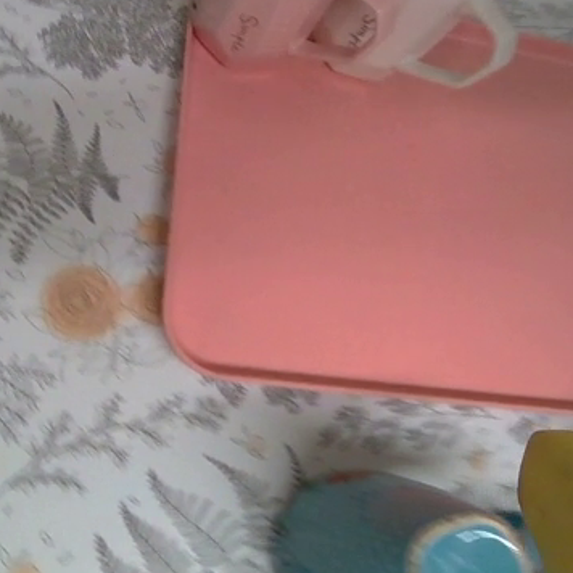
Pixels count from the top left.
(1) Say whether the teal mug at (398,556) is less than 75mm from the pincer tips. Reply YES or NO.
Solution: NO.
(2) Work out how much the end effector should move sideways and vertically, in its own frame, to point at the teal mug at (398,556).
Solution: 71mm to the right / 129mm down.
